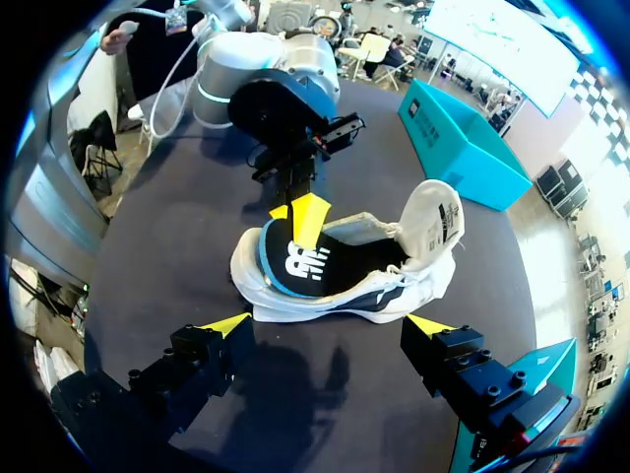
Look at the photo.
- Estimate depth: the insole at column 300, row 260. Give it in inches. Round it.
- 6 in.
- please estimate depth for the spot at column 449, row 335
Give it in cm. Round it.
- 7 cm.
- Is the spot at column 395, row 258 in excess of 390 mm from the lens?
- Nope.
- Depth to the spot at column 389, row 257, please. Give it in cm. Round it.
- 21 cm.
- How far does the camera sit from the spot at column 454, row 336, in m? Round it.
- 0.07 m.
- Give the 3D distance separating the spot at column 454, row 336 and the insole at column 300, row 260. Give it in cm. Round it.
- 12 cm.
